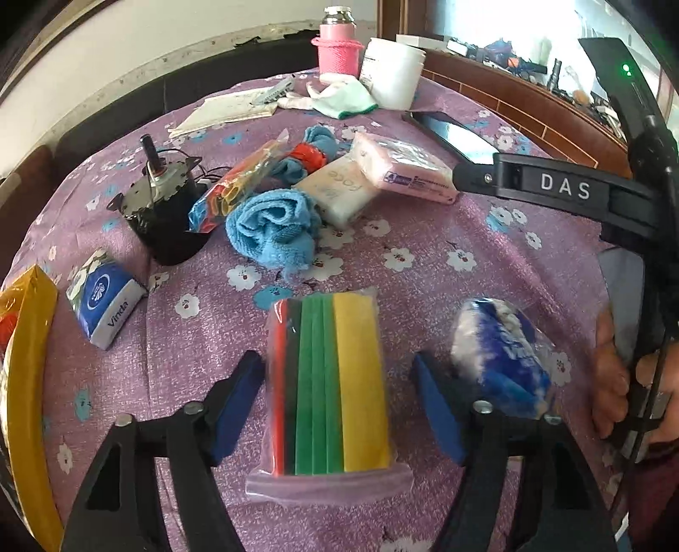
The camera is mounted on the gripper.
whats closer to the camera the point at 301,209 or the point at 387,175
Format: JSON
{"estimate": "point at 301,209"}

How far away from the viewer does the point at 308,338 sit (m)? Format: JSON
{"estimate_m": 0.111}

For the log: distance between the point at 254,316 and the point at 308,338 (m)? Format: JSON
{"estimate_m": 0.043}

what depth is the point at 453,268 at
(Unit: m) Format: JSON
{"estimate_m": 0.153}

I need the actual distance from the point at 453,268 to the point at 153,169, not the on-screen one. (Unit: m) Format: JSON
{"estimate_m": 0.208}

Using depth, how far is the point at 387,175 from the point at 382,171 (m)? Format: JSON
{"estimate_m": 0.004}

